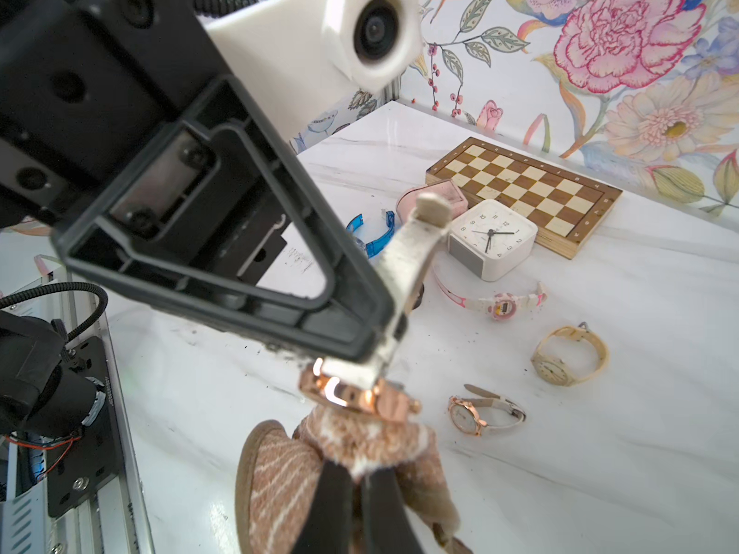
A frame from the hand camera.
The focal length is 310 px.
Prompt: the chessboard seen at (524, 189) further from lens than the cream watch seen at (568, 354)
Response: yes

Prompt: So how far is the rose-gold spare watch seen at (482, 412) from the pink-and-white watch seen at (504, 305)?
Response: 4.5 inches

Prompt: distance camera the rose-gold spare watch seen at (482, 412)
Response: 12.6 inches

